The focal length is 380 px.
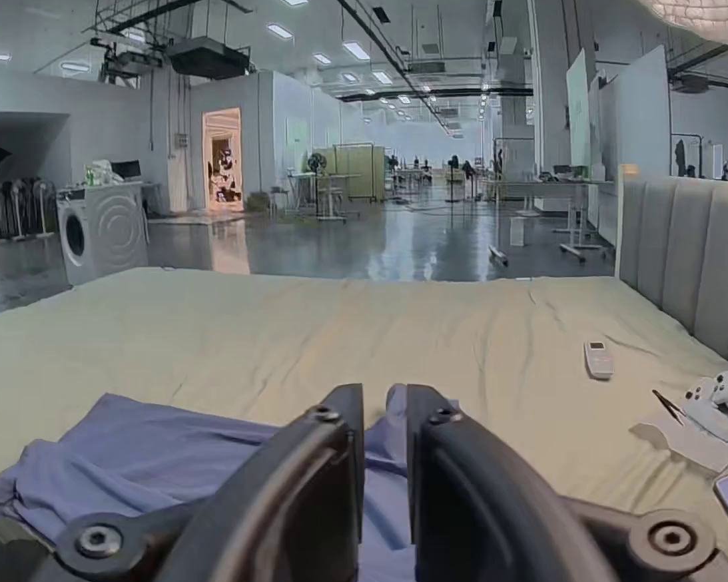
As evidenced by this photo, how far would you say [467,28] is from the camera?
21.906 feet

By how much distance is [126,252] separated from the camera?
274.4 centimetres

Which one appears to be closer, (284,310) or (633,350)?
(633,350)

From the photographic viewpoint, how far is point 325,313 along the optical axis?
3.335ft

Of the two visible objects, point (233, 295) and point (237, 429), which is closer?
point (237, 429)

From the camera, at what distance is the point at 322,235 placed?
494.6cm

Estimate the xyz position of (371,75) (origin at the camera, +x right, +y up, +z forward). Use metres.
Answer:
(0.115, 4.560, 7.146)

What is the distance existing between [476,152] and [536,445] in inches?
292.40

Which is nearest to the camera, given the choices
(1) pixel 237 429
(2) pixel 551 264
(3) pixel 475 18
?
(1) pixel 237 429

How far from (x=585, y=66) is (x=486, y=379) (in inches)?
157.22

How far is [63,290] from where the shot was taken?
2.617 m

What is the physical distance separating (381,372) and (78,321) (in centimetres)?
89.8

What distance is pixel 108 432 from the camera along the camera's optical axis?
1.631ft

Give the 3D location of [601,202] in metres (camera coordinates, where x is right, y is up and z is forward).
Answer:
(2.761, 0.951, 3.738)

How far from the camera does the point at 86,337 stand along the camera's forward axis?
82.7cm

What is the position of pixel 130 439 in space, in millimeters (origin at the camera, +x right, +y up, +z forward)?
(-357, -241, 491)

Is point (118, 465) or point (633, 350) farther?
point (633, 350)

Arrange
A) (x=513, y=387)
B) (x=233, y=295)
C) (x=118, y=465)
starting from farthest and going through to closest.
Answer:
(x=233, y=295) → (x=513, y=387) → (x=118, y=465)

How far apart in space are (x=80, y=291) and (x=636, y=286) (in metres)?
1.897

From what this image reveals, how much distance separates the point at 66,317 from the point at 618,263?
1785 mm

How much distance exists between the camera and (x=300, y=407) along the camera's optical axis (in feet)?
2.008

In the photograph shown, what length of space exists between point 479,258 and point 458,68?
5662 millimetres

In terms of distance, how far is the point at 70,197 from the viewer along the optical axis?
2.377m
